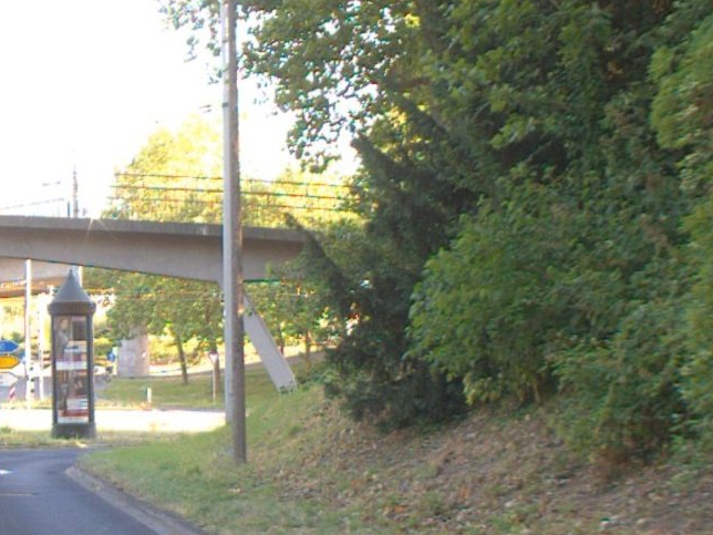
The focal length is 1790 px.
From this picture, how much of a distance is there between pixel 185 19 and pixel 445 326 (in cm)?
2798

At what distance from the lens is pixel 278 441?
1196 inches

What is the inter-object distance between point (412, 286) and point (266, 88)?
10109mm

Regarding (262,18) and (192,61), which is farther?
(192,61)

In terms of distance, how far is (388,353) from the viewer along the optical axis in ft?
80.4

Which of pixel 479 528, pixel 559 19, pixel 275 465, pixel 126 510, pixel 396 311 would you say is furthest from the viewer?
pixel 275 465

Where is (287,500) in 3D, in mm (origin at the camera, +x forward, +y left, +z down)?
(21108, 814, 2612)

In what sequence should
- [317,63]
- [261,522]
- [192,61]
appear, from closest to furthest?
[261,522], [317,63], [192,61]

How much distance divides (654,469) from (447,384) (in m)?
8.43

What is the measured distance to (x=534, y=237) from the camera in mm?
20800

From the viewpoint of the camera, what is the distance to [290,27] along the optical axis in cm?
3118

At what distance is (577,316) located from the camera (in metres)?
18.7

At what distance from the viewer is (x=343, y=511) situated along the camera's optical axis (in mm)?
18658

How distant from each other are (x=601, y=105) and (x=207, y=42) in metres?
26.8

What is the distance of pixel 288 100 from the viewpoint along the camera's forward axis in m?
32.9

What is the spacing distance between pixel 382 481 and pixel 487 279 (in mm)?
3324

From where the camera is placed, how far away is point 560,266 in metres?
19.3

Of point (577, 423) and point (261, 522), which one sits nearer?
point (577, 423)

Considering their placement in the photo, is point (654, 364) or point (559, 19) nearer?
point (654, 364)

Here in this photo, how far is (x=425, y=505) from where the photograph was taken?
1815 centimetres

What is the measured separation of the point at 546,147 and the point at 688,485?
35.3 feet

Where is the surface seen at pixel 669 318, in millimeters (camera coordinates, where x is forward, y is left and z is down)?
(16050, -2685, 437)

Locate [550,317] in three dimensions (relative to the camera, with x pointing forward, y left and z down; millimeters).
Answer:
(18955, -1987, 499)
